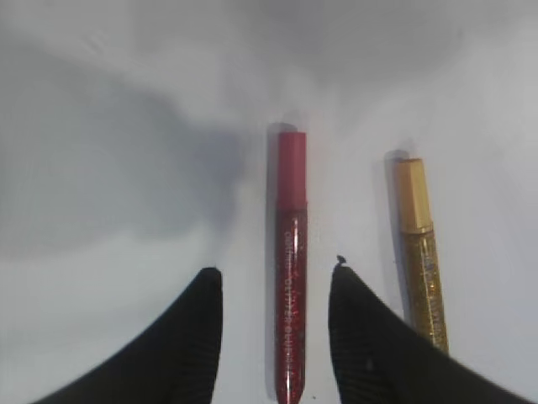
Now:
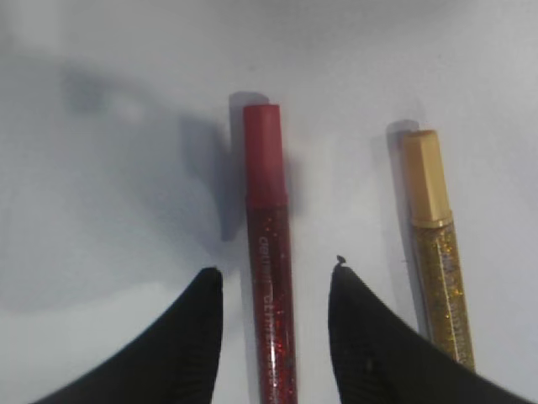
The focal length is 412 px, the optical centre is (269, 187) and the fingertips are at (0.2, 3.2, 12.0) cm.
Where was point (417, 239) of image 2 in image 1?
[404, 242]
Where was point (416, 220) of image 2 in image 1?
[404, 227]
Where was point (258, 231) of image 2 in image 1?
[284, 227]
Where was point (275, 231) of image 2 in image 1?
[297, 228]
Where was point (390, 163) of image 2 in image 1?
[386, 182]
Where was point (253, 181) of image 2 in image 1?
[283, 190]
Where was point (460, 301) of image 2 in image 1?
[437, 294]
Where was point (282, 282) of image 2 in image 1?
[299, 269]
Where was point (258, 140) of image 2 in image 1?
[289, 158]
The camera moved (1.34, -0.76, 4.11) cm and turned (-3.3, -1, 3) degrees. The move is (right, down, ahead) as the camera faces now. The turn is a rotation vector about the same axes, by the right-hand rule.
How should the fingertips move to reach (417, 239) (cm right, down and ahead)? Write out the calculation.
Match in image 1: (404, 242)
Lens distortion: small
Corrected for the turn = (404, 242) rotated by (3.3, 1, -3) degrees = (413, 211)
Shift in y = 211 - 239 = -28 px
Pixels from centre = 211 - 187 = 24 px
Depth = (focal length * move down - pixels from centre * move ahead) / shift = (412 * (-0.76) - 24 * 4.11) / (-28) = (-313.12 - 98.64) / (-28) = -411.76 / (-28) = 14.7 cm
Right of the camera = (x - centre x) * depth / focal length = (417 - 269) * 14.7 / 412 = 5.3 cm
Down from the camera = (y - centre y) * depth / focal length = (239 - 187) * 14.7 / 412 = 1.9 cm
From the fingertips = (right, down, depth) - fingertips = (5.3, 1.9, 14.7) - (0.2, 3.2, 12.0) = (5.1, -1.3, 2.7) cm
If I closed now, would that point be between the fingertips? no
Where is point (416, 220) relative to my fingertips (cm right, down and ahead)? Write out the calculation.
Match in image 1: (404, 227)
Lens distortion: small
Corrected for the turn = (404, 227) rotated by (3.3, 1, -3) degrees = (413, 196)
Shift in y = 196 - 220 = -24 px
Pixels from centre = 196 - 187 = 9 px
Depth = (focal length * move down - pixels from centre * move ahead) / shift = (412 * (-0.76) - 9 * 4.11) / (-24) = (-313.12 - 36.99) / (-24) = -350.11 / (-24) = 14.6 cm
Right of the camera = (x - centre x) * depth / focal length = (416 - 269) * 14.6 / 412 = 5.2 cm
Down from the camera = (y - centre y) * depth / focal length = (220 - 187) * 14.6 / 412 = 1.2 cm
From the fingertips = (right, down, depth) - fingertips = (5.2, 1.2, 14.6) - (0.2, 3.2, 12.0) = (5.0, -2.0, 2.6) cm
If I closed now, would that point be between the fingertips? no
